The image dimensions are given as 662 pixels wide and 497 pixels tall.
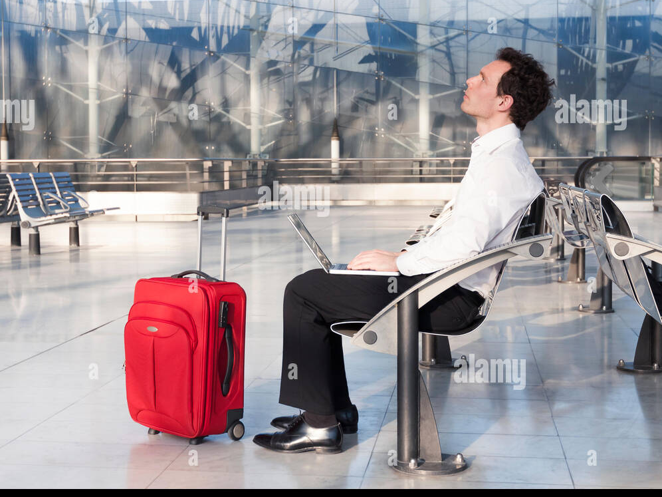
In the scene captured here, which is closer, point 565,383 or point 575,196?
point 575,196

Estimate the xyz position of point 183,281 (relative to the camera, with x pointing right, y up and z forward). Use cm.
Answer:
(-48, -11, 332)

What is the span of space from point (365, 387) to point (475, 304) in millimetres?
1174

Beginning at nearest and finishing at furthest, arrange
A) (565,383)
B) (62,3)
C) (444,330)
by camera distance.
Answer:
(444,330), (565,383), (62,3)

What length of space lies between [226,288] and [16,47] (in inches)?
1004

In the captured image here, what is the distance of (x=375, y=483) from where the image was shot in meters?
2.92

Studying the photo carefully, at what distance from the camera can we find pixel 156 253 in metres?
10.0

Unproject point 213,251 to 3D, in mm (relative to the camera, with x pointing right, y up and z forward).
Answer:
(-1180, -27, 10153)

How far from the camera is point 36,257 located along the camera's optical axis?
9.49 m

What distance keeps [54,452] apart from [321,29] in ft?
80.9

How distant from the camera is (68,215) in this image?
10.2 metres

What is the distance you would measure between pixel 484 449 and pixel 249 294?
388 cm

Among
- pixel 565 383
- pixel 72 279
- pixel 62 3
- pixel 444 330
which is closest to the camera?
pixel 444 330

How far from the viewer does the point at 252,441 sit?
337cm

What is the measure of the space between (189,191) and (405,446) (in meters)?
13.8

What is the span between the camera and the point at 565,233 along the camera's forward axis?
488cm

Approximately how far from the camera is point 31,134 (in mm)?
27122

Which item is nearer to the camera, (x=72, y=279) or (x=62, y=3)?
(x=72, y=279)

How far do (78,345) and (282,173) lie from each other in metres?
20.2

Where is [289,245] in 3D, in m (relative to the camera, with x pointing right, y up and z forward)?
(-0.45, 0.04, 10.84)

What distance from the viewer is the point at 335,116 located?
2690 centimetres

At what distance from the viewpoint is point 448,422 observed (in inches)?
144

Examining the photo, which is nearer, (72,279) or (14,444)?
(14,444)
